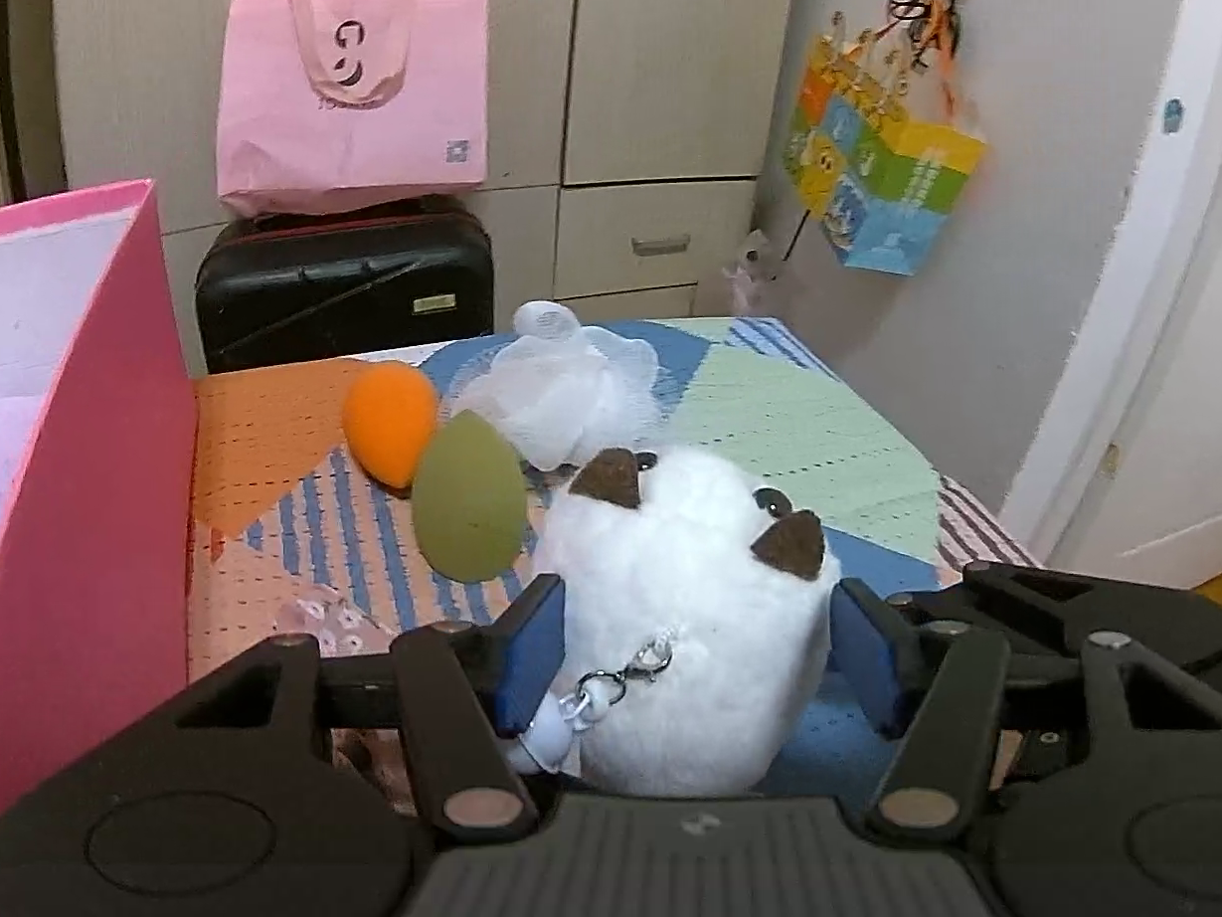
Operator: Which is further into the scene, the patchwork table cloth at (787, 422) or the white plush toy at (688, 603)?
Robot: It's the patchwork table cloth.
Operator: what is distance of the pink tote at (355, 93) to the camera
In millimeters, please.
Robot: Its depth is about 705mm.
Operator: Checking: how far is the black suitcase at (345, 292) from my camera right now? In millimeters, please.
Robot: That's 729mm.
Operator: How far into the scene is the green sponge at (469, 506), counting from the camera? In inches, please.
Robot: Around 9.1in.
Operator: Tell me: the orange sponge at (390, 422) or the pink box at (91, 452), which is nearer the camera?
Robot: The nearer one is the pink box.
